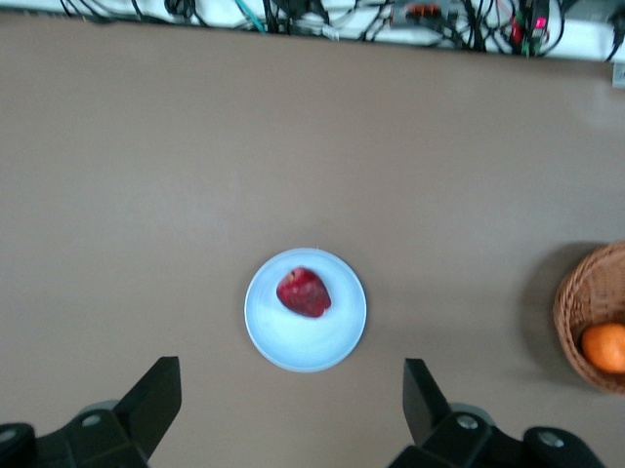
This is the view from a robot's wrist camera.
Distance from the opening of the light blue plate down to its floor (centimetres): 1.6
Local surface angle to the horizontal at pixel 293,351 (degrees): 16
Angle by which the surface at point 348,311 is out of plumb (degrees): 74
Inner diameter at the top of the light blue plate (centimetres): 19.0
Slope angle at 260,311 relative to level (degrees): 18
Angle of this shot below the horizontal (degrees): 88
